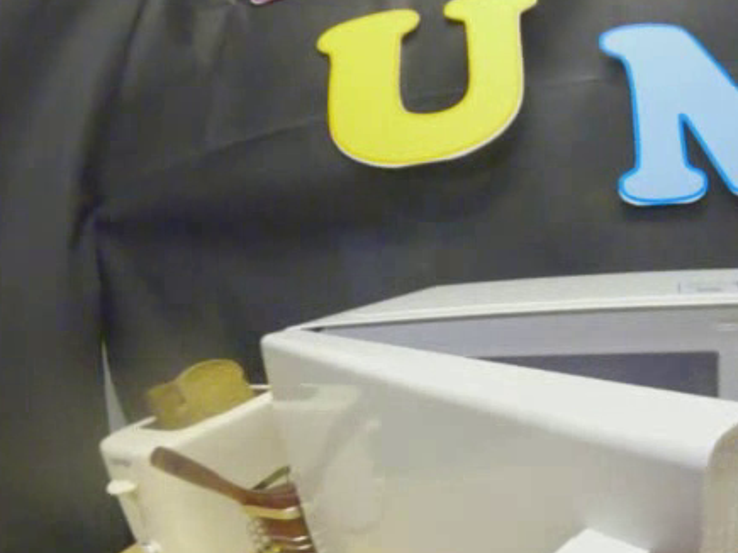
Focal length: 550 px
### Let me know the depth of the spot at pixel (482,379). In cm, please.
about 17.9 centimetres

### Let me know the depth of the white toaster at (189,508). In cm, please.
about 48.2 centimetres

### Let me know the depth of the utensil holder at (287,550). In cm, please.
about 45.7 centimetres

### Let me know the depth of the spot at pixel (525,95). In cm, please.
about 72.5 centimetres

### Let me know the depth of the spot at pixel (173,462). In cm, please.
about 43.1 centimetres

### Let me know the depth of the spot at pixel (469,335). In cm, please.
about 35.0 centimetres

